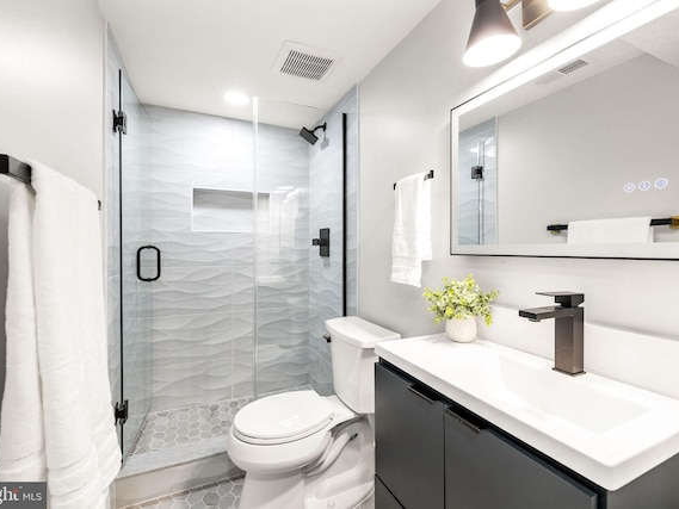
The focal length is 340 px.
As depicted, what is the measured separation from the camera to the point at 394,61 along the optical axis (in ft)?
6.02

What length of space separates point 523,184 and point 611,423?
2.43 ft

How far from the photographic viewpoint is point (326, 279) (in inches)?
95.9

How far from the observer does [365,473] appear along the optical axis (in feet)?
5.73

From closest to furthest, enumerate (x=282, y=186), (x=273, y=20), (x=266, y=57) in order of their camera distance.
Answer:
(x=273, y=20) → (x=266, y=57) → (x=282, y=186)

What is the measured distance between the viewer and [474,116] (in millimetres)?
1307

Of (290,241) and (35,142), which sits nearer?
(35,142)

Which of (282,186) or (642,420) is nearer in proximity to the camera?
(642,420)

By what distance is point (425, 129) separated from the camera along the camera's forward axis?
5.27 ft

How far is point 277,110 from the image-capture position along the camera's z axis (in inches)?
91.5

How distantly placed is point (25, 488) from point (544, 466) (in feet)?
3.24

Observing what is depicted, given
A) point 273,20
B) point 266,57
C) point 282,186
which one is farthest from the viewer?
point 282,186

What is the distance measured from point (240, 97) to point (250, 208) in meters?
0.88

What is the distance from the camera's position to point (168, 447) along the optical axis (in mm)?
2127

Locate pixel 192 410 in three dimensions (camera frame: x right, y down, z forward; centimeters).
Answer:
(-116, 124, 269)

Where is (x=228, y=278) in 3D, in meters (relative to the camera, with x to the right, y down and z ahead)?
(-0.94, 0.20, 2.86)

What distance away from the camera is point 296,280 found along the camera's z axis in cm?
244

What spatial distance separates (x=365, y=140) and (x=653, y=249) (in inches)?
63.3

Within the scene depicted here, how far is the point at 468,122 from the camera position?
1334mm

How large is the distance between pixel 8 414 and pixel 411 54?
1948 millimetres

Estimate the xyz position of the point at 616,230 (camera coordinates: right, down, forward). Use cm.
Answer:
(73, -6, 88)

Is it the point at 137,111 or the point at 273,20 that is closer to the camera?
the point at 273,20

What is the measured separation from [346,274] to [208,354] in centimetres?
141
